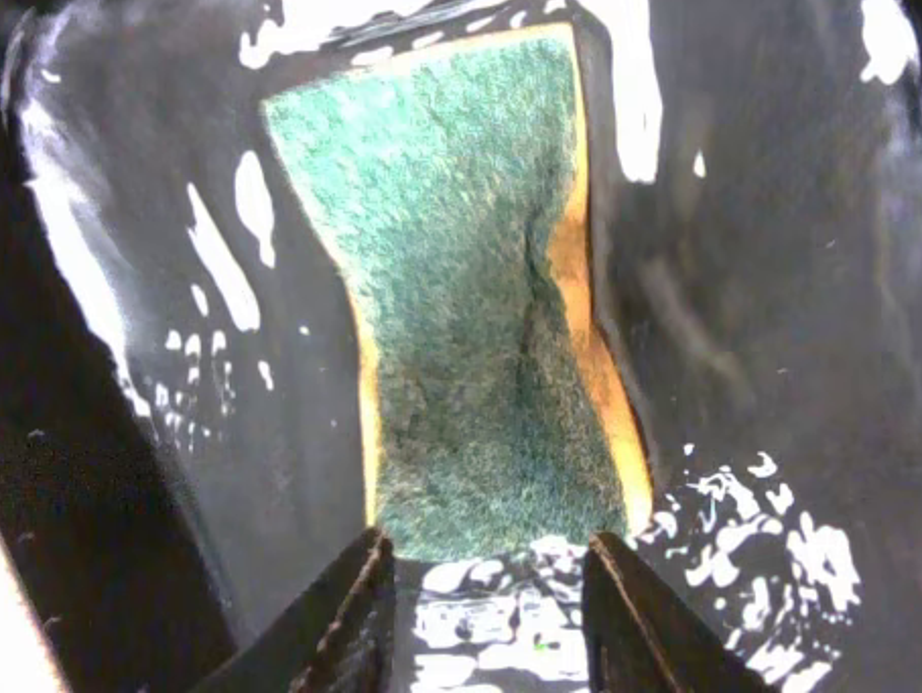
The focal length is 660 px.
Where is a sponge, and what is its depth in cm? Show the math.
Location: (431, 143)
Opposite edges: (415, 54), (500, 550)
Apparent size = sqrt((500 - 415)^2 + (550 - 54)^2) = 503 px
Real size: about 10.5 cm
Distance = focal length * real size / apparent size = 660 * 10.5 / 503 = 13.8 cm
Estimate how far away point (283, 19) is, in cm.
13.3
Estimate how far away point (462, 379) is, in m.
0.140
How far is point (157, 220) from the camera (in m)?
0.140
